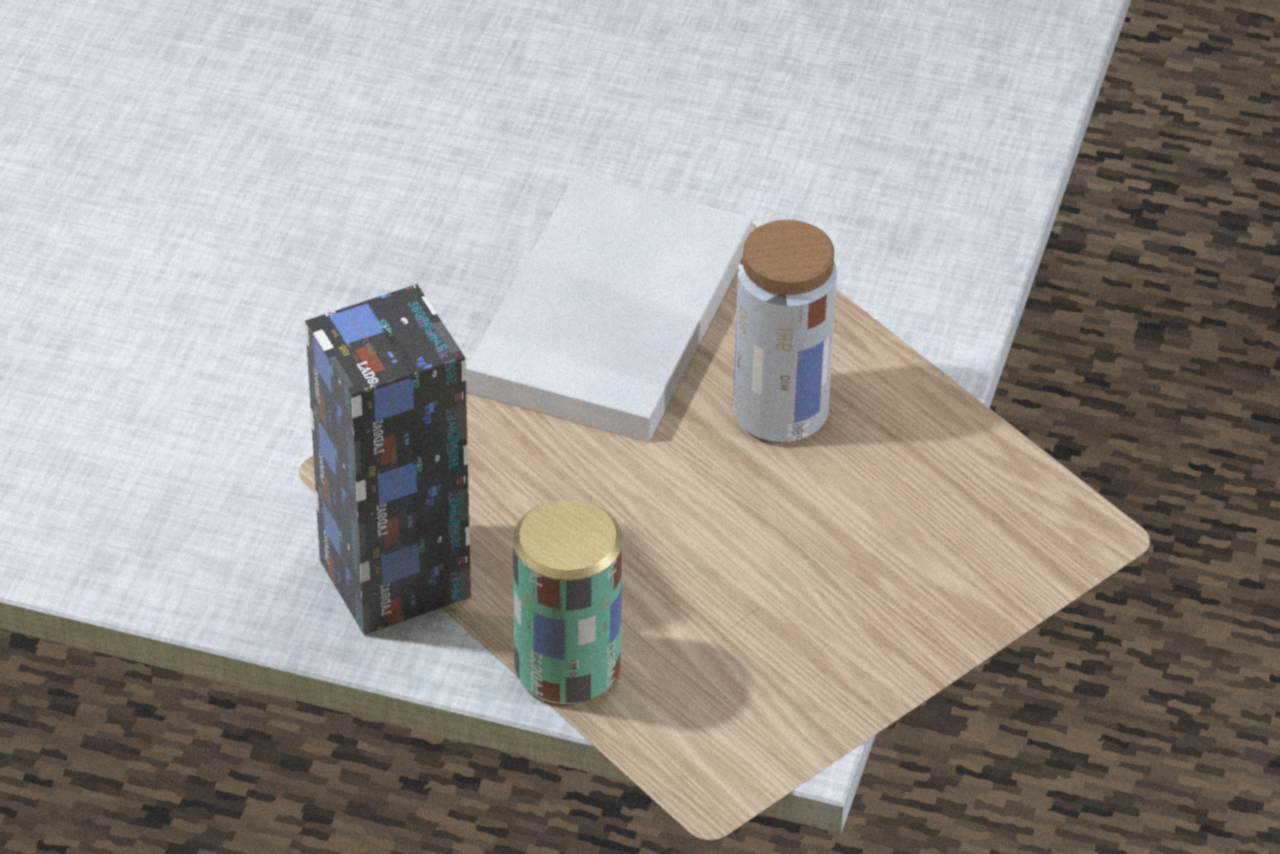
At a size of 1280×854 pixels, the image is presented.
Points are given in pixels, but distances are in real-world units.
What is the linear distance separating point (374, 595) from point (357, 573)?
0.021m

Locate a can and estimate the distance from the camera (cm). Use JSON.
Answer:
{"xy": [567, 600], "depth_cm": 253.9}

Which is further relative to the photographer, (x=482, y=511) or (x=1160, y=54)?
(x=1160, y=54)

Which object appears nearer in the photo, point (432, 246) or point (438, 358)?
point (438, 358)

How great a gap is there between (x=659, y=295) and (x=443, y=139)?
0.775ft

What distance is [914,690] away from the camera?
2624 mm

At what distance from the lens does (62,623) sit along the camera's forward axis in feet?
8.744

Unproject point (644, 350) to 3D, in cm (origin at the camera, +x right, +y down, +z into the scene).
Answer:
(0.3, -5.1, 279.7)

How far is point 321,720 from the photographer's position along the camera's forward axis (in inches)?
150.03

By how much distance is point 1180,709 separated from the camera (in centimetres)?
383.3

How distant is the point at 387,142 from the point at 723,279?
281mm

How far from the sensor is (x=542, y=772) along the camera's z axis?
3.772m

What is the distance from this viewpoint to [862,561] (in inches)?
106.27

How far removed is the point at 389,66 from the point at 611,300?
12.15 inches

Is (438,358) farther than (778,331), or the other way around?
(778,331)

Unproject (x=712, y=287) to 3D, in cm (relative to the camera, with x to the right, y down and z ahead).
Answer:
(4.9, -9.4, 284.0)

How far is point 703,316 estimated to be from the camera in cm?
282.5

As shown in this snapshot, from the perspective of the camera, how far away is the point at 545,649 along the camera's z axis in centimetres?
257.5
